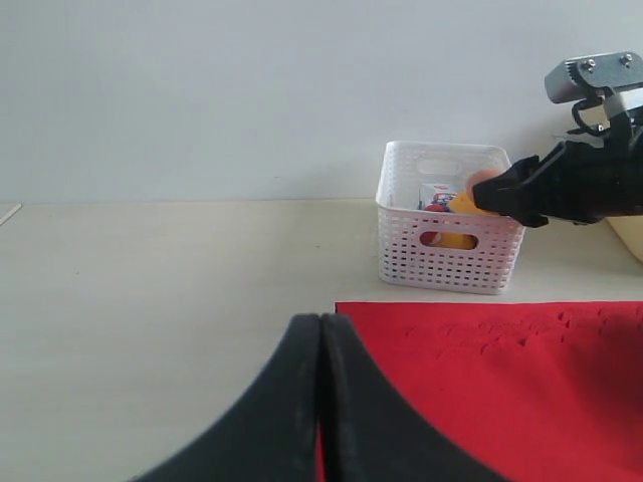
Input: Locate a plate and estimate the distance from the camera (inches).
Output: not in view
Input: Please tell me the depth of the point at (x=280, y=62) as seen from the camera. (Unit: inches) Digits only.
Output: 24.3
